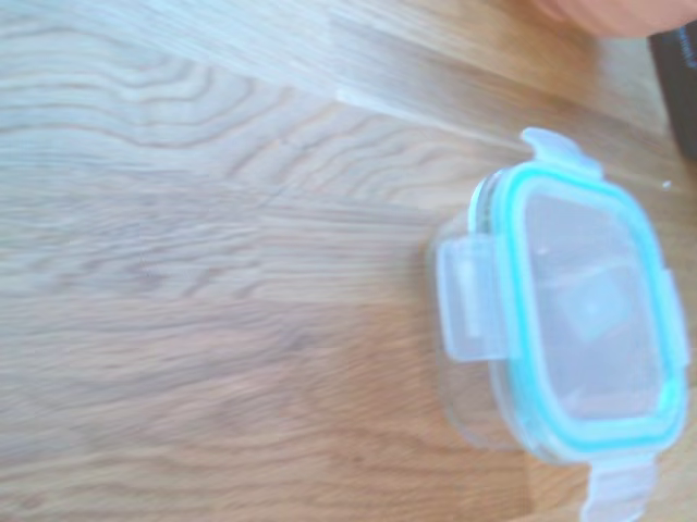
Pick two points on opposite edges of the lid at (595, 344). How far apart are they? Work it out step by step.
Actual size ~ 14.5 cm
Edge pixels: (473, 193), (673, 440)
Size in pixels = sqrt((673 - 473)**2 + (440 - 193)**2) = 318 px
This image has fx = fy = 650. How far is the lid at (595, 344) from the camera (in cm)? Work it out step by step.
Distance from the camera = focal length * actual size / size in pixels = 650 * 14.5 / 318 = 29.6 cm
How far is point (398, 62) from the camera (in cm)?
36.0
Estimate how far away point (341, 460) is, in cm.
26.0
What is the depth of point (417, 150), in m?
0.349
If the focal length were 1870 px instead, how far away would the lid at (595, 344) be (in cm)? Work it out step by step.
Distance from the camera = focal length * actual size / size in pixels = 1870 * 14.5 / 318 = 85.3 cm
